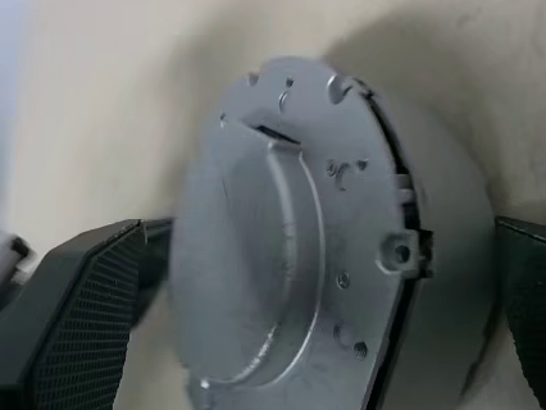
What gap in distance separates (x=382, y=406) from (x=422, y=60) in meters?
0.080

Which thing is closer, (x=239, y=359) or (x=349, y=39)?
(x=239, y=359)

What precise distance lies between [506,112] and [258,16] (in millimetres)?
108

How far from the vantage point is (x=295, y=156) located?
0.338 feet

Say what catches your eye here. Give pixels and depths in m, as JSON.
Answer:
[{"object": "motor housing", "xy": [433, 256], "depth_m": 0.084}]

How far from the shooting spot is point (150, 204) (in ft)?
0.810

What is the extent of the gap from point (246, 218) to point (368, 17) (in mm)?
70

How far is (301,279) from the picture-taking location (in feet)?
0.307

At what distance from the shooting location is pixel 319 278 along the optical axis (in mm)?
95

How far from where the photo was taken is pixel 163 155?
241 mm

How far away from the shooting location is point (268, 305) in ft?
0.321

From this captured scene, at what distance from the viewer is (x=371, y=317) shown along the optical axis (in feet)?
0.275

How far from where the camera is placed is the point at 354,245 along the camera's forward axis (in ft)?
0.291

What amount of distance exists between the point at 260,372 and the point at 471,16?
0.090 meters

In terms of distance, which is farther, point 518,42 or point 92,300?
point 518,42

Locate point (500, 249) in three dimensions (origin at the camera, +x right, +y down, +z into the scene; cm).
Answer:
(4.0, 0.8, 9.1)

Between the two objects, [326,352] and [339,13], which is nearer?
[326,352]

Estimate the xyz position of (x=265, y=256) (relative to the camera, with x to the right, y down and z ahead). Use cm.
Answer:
(-0.1, 1.0, 10.0)
